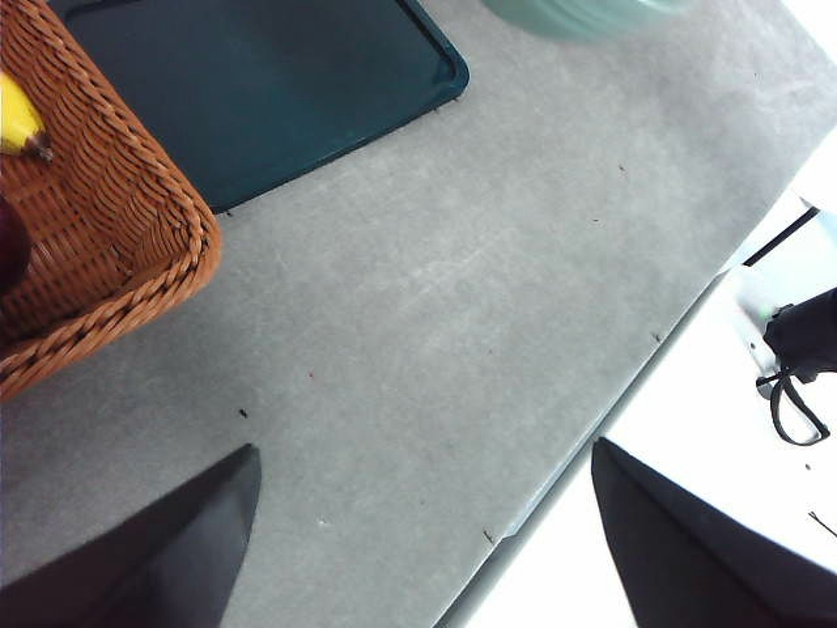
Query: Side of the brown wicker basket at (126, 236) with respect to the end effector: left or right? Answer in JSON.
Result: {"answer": "left"}
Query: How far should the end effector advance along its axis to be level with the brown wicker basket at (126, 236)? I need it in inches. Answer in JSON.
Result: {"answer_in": 7.8}
